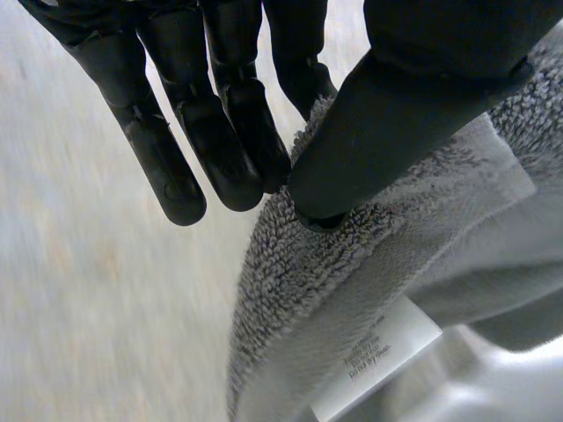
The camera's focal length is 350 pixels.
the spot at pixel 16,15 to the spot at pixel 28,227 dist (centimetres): 35.7
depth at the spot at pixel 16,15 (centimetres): 55.1
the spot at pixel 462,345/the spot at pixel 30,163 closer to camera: spot at pixel 30,163
